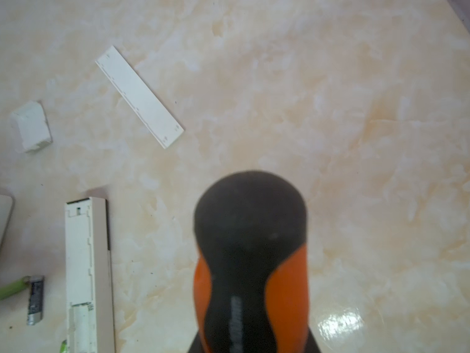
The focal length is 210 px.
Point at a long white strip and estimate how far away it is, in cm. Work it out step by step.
Position in the image: (143, 101)
Endpoints: (129, 104), (149, 89)
Size in the image = √((149 - 129)² + (104 - 89)²) = 25 px
Physical size ≈ 2.9 cm
Distance = focal length × physical size / size in the image = 210 × 2.9 / 25 = 24.4 cm
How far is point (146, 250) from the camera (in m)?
0.214
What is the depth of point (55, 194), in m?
0.236
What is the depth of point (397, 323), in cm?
17.9
